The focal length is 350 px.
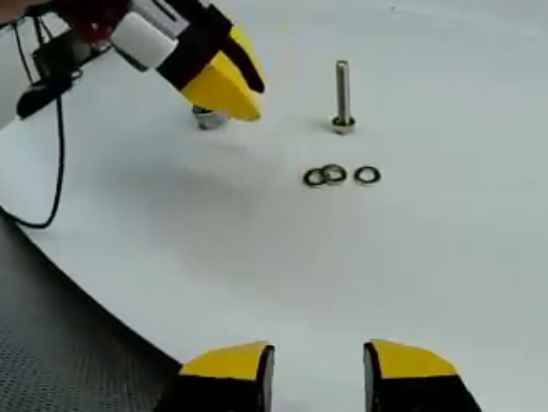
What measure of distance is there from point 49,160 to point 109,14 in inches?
10.30

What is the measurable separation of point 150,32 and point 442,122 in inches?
9.45

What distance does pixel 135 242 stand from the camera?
23.3 centimetres

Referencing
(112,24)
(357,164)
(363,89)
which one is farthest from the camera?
(363,89)

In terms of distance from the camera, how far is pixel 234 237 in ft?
0.732

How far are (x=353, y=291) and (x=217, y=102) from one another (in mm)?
128

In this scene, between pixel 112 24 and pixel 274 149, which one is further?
pixel 274 149

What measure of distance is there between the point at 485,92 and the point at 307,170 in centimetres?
21.3

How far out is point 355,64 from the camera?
14.53 inches

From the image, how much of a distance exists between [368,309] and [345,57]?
12.40 inches

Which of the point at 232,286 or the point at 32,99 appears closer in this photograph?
the point at 232,286

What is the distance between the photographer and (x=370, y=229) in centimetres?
20.9

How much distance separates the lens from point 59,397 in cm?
15.8

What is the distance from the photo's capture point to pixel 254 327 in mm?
178

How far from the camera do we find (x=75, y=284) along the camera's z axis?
0.216 meters

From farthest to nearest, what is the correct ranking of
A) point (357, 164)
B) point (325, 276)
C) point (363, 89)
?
point (363, 89) → point (357, 164) → point (325, 276)

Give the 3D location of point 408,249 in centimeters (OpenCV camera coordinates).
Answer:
(7.8, 2.6, 19.5)

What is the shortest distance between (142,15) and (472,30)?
483mm

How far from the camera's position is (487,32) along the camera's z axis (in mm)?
413

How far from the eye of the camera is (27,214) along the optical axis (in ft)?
0.920

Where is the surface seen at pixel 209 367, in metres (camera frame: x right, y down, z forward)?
(-0.019, 0.046, 0.092)

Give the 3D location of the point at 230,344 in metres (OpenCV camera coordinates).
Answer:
(-0.023, 0.072, 0.173)

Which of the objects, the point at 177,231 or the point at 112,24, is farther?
the point at 177,231
